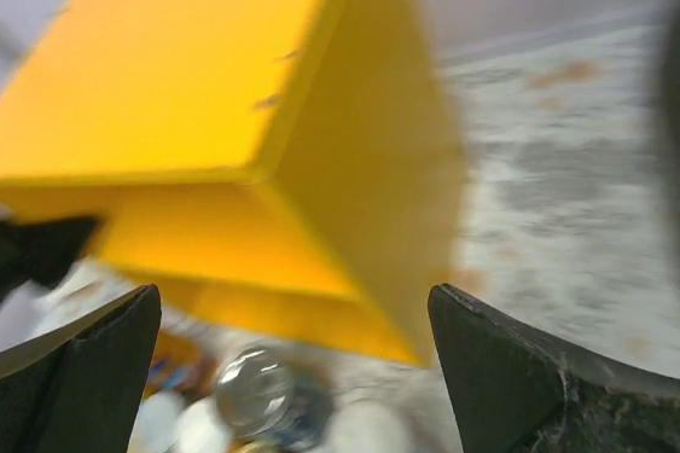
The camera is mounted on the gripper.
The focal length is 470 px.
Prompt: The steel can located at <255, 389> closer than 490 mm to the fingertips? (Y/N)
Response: Y

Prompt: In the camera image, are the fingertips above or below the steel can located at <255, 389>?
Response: above

